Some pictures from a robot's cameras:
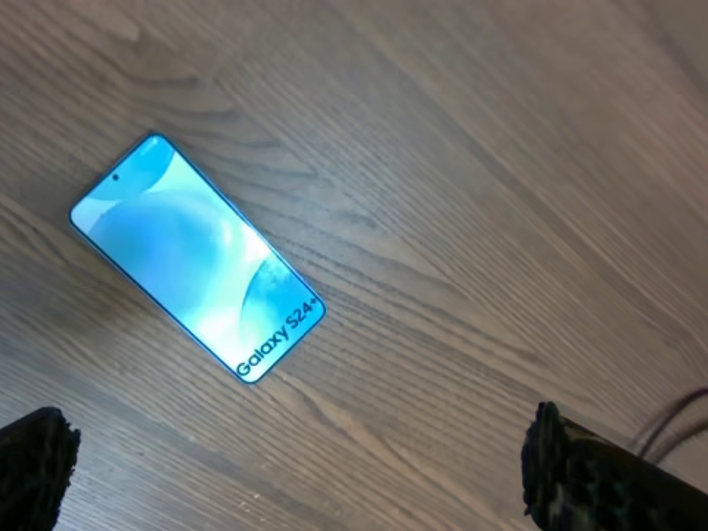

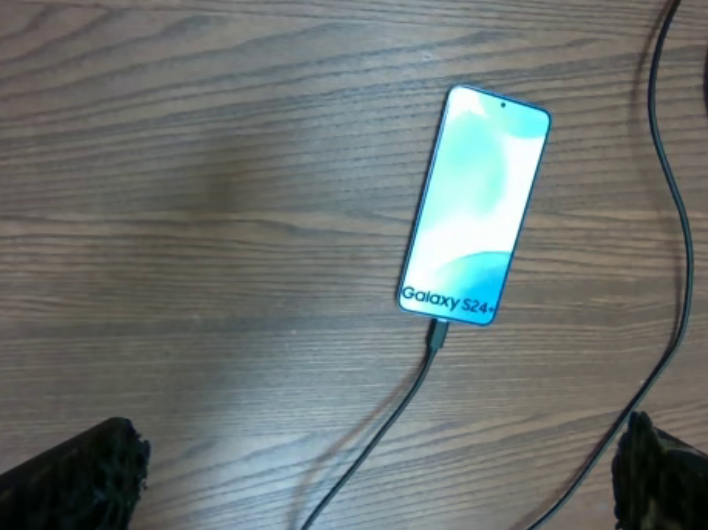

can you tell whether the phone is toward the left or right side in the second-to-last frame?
Left.
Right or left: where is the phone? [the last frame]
Right.
